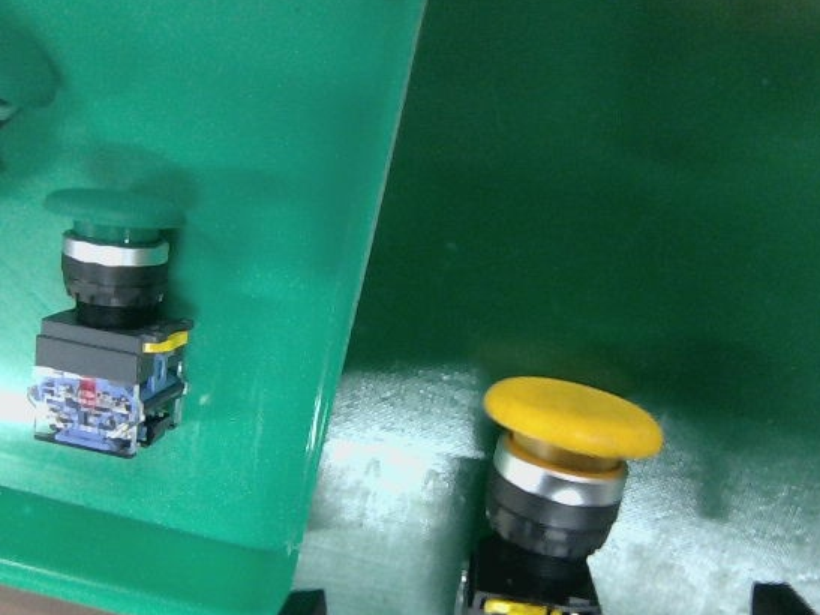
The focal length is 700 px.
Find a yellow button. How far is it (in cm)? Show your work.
Location: (574, 417)
Edge pixels: (489, 390), (661, 444)
Size in pixels = sqrt((661 - 489)^2 + (444 - 390)^2) = 180 px
True size: about 4.0 cm
Depth = focal length * true size / size in pixels = 700 * 4.0 / 180 = 15.6 cm
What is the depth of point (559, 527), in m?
0.149
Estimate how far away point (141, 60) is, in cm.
22.2
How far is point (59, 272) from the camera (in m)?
0.238
